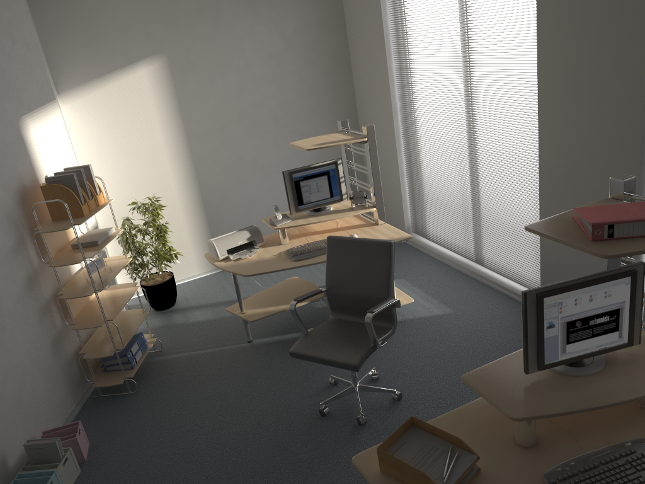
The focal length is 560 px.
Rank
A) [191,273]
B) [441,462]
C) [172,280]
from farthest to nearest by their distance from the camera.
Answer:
1. [191,273]
2. [172,280]
3. [441,462]

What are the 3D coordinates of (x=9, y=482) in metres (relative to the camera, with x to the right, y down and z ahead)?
(-1.90, 1.45, 3.38)

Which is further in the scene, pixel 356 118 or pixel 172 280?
pixel 356 118

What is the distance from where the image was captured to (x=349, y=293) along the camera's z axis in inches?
145

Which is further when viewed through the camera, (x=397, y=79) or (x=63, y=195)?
(x=397, y=79)

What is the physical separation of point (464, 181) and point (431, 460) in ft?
10.8

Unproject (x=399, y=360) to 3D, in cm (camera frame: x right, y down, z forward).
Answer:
(56, 87, 411)

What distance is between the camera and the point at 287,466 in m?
3.29

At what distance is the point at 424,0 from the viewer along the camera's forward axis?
4750 mm

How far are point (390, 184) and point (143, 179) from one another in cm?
261

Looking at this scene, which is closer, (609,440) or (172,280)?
(609,440)

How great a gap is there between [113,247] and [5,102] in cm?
215

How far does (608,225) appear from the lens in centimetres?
204

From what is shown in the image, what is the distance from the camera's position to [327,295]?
3780mm

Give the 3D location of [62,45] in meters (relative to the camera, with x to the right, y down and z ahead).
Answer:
(-2.34, -1.77, 5.03)

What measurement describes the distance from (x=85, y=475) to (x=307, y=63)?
439 cm

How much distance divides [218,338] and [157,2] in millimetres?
3180

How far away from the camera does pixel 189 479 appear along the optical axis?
3.32 m

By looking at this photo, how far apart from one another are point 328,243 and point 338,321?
54 centimetres

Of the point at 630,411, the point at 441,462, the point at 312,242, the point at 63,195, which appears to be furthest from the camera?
the point at 312,242

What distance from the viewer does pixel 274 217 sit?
4.63 m

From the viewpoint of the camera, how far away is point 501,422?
7.62 ft

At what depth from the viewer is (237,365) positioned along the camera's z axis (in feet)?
14.4
